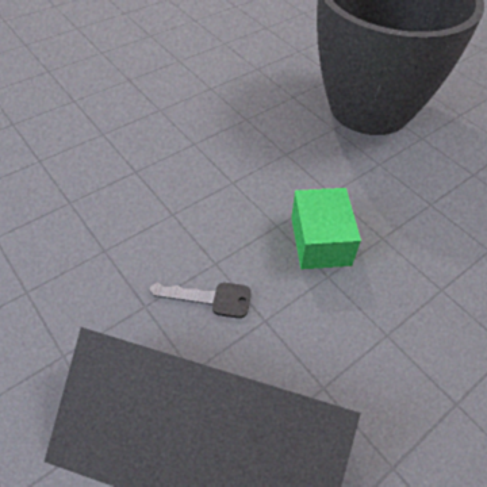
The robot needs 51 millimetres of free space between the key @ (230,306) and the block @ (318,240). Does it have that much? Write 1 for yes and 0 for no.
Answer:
0
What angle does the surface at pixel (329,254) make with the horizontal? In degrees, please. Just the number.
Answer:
90
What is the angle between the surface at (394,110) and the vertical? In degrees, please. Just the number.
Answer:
17
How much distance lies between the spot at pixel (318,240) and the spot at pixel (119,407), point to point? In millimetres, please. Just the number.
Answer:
120
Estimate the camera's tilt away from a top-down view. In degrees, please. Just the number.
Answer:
36
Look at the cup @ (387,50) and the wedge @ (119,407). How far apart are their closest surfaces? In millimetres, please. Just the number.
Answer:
186
